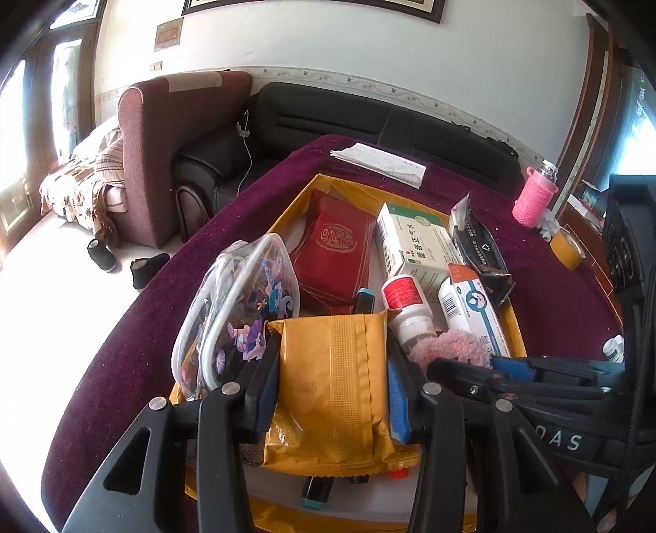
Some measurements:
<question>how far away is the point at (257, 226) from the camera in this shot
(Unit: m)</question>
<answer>0.247m</answer>
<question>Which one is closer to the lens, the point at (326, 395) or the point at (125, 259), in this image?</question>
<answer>the point at (326, 395)</answer>
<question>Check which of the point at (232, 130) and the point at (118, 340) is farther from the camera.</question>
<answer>the point at (232, 130)</answer>
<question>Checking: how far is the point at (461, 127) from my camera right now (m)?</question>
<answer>1.235m</answer>
